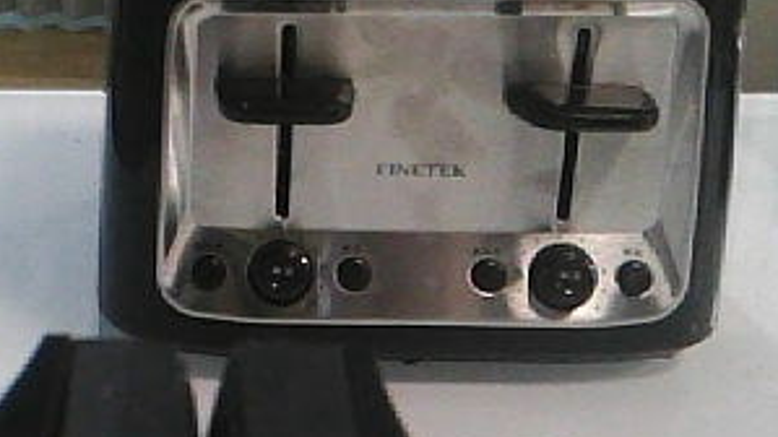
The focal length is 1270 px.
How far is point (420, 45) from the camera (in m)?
0.493
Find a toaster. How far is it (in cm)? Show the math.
Position in the image: (422, 123)
Edges: (107, 110), (731, 135)
Apparent span = √((731 - 107)² + (135 - 110)²) = 625 px
Physical span ≈ 24.6 cm
Depth = focal length × physical span / apparent span = 1270 × 24.6 / 625 = 50.0 cm
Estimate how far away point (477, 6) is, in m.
0.486
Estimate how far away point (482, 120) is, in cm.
50.2
